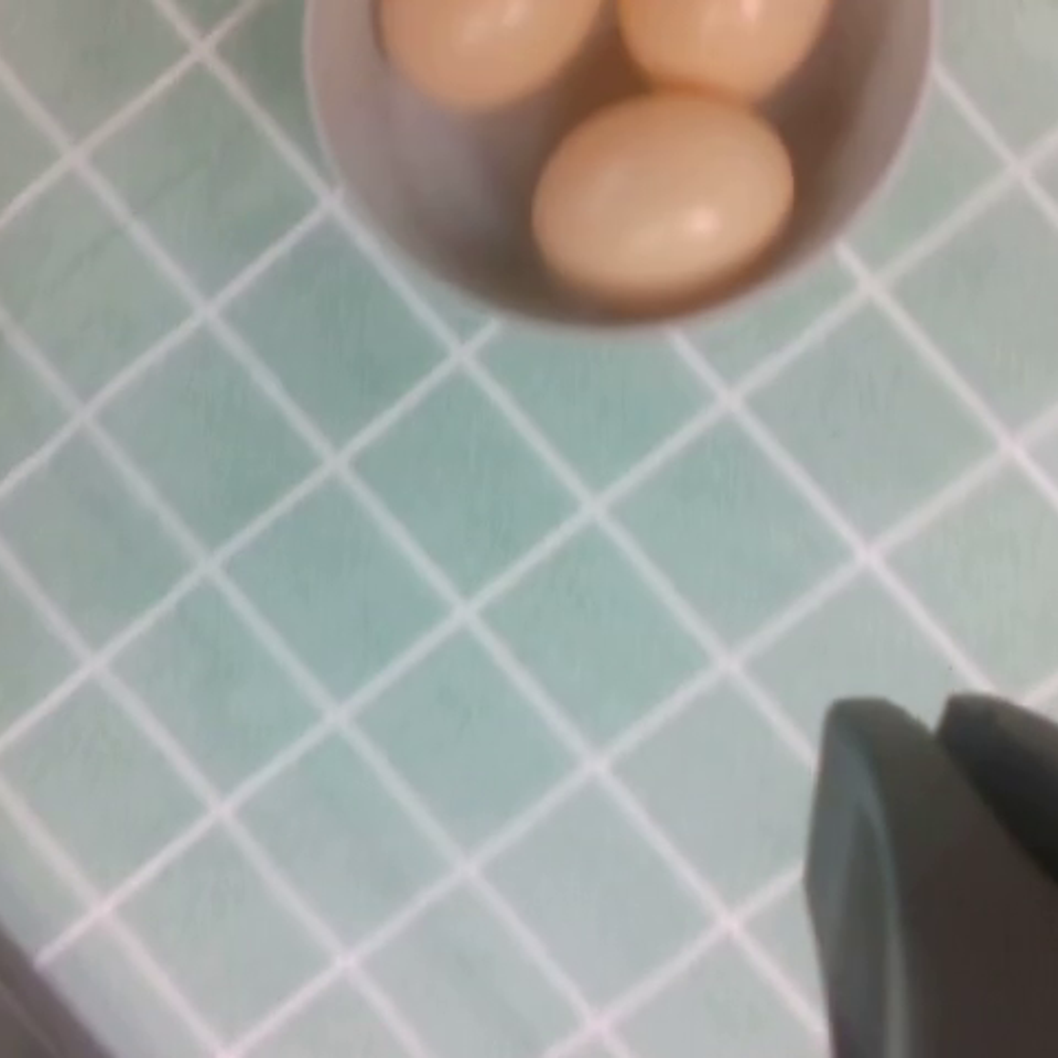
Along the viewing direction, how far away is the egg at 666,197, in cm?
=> 26.0 cm
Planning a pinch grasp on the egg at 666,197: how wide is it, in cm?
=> 5.1 cm
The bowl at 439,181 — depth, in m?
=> 0.299 m
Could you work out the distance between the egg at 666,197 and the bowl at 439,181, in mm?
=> 60 mm
